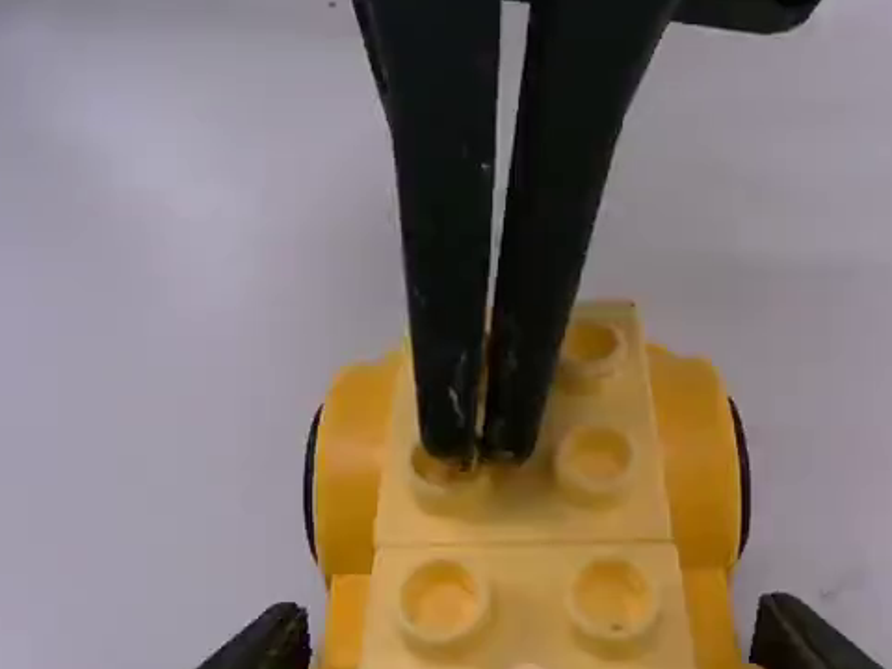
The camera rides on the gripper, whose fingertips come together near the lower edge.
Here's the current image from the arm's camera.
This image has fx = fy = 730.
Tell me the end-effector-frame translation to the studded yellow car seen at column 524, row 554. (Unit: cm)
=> To touch the studded yellow car seen at column 524, row 554, the robot must shift its gripper 0.2 cm to the left, 2.6 cm up and 1.4 cm back.
